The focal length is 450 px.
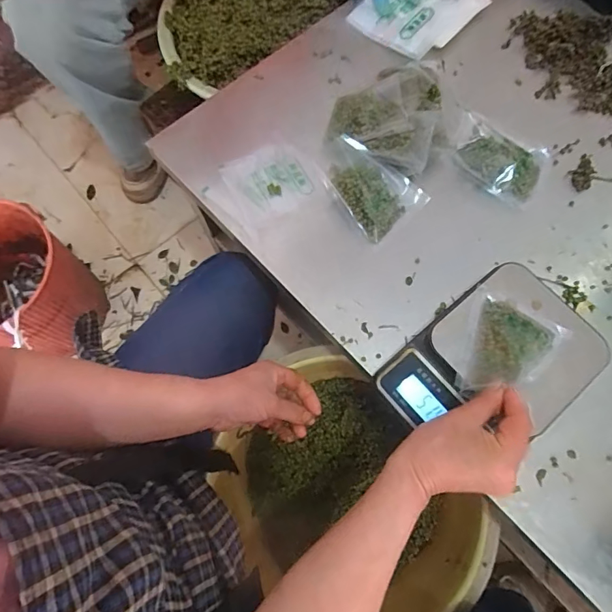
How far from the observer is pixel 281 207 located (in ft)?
1.93

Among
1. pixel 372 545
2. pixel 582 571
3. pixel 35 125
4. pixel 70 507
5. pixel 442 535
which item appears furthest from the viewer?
pixel 35 125

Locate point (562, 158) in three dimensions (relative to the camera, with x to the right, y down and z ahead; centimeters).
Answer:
(35.0, -20.0, 61.3)

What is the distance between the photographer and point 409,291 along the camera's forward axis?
0.55 meters

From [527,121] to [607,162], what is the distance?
0.12m

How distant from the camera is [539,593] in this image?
778 mm

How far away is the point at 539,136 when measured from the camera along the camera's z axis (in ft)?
2.06

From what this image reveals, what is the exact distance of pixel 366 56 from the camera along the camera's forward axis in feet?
2.18

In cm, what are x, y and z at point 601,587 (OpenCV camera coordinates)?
(29.2, 27.8, 44.5)

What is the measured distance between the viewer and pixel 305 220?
0.58 meters

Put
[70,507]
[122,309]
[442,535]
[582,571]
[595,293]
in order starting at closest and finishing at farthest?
[70,507]
[582,571]
[595,293]
[442,535]
[122,309]

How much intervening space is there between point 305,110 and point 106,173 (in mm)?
733

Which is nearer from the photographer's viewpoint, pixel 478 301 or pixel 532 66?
pixel 478 301

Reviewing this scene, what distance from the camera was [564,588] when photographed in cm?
65.5

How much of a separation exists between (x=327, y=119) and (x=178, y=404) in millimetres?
428

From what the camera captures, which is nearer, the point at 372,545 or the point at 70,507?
the point at 70,507

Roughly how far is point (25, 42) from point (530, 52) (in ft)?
2.55

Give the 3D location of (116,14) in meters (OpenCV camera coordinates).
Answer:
(-0.322, -0.496, 0.764)

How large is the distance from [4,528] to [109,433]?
23.6 cm

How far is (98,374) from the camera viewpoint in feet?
1.34

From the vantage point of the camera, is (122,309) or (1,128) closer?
(122,309)

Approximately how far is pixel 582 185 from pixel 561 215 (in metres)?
0.06

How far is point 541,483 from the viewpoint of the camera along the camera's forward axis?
47.2 centimetres
